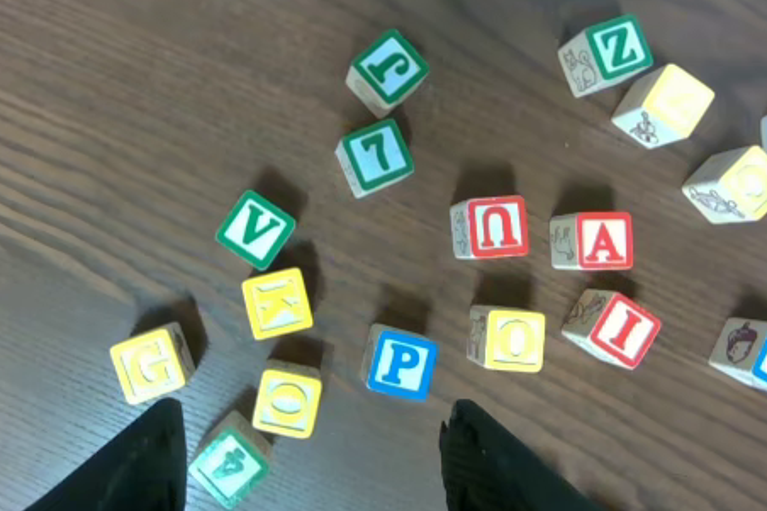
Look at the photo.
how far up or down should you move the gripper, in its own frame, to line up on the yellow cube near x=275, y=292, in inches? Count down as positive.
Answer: 2.9
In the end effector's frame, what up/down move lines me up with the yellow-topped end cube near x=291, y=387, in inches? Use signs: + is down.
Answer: 4.5
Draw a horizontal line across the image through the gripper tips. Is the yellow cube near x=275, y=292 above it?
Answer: yes
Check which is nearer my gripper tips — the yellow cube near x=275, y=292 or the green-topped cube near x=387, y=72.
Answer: yellow cube
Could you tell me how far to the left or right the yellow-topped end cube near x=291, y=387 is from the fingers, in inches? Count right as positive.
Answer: -0.4
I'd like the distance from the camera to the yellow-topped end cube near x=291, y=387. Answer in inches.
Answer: 10.7
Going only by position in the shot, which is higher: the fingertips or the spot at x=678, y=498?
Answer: the fingertips
